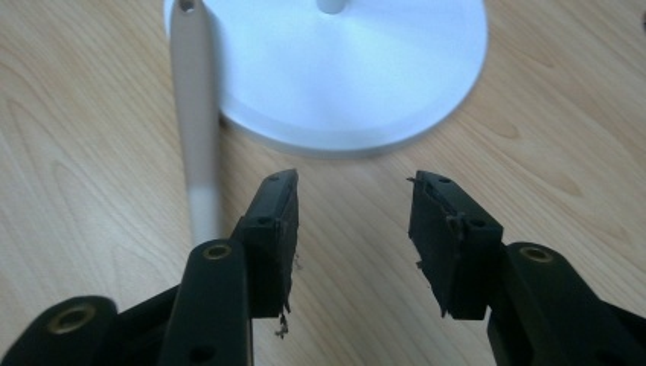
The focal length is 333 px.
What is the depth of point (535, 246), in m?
0.070
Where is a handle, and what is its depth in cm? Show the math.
Position in the image: (193, 115)
Edge pixels: (178, 123), (218, 119)
Apparent span = sqrt((218 - 178)**2 + (123 - 119)**2) = 40 px
Physical span ~ 2.0 cm
Distance = focal length * physical span / apparent span = 333 * 2.0 / 40 = 16.6 cm
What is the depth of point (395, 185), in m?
0.193
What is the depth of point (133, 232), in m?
0.173
